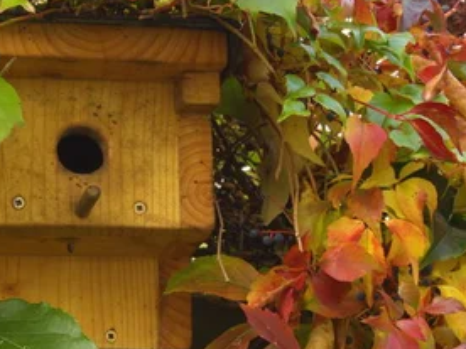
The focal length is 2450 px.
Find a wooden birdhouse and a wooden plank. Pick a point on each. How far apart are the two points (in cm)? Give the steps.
Wooden birdhouse: pixel (88, 177), depth ≈ 165.7 cm
Wooden plank: pixel (90, 51), depth ≈ 165.1 cm
Gap in the image plane ≈ 8.5 cm
Depth gap = 165.7 - 165.1 = 0.6 cm
Distance = √(gap in the image plane² + depth gap²) = √(8.5² + 0.6²) = 8.5 cm
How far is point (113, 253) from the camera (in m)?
1.688
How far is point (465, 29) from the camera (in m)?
1.801
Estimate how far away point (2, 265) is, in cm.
166.8
